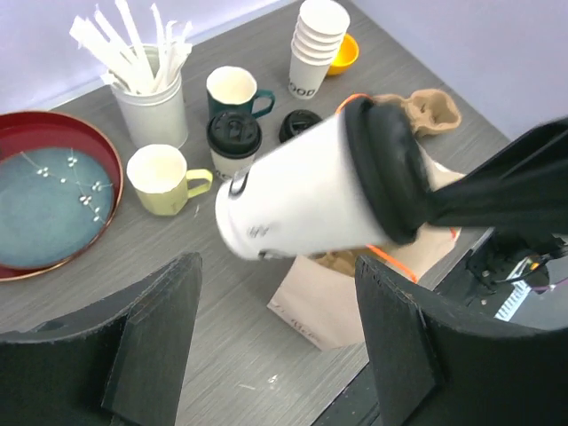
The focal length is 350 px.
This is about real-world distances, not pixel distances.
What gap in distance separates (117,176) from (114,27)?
0.971ft

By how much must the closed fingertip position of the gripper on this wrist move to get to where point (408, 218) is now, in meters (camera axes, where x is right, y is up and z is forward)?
(0.063, 0.016, 0.019)

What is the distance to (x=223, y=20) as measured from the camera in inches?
32.15

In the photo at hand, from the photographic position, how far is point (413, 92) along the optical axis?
2.682ft

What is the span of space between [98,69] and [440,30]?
779 millimetres

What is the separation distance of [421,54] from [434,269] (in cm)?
59.0

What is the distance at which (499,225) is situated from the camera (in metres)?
0.166

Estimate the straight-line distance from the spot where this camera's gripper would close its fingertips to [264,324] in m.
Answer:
0.431

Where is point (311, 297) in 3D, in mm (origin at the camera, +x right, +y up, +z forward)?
(30, -95, 401)

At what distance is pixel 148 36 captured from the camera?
0.713m

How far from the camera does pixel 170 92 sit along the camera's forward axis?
0.526m

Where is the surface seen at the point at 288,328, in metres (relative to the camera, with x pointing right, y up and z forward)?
(0.006, -0.181, 0.554)

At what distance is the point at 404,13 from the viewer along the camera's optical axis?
2.875ft

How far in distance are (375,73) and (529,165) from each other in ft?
2.393

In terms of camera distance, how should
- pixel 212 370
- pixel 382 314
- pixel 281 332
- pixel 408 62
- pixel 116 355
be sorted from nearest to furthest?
pixel 116 355, pixel 382 314, pixel 212 370, pixel 281 332, pixel 408 62

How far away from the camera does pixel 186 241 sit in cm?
58.1

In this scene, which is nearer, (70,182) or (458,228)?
(458,228)

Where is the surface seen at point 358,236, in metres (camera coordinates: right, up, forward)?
(0.040, -0.012, 0.190)

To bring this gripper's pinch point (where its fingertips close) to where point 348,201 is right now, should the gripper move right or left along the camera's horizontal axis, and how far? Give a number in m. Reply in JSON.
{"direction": "right", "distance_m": 0.035}

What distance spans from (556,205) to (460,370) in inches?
5.00

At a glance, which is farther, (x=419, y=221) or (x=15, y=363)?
(x=419, y=221)

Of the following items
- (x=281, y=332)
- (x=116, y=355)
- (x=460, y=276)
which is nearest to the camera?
(x=116, y=355)

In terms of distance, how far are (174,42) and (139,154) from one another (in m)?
0.177

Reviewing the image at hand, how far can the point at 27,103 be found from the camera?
0.640 metres

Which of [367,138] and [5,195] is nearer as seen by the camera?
[367,138]

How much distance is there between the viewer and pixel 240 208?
0.710 feet

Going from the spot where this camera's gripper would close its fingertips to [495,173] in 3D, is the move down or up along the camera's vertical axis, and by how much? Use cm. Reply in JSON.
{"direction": "up", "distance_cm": 4.0}
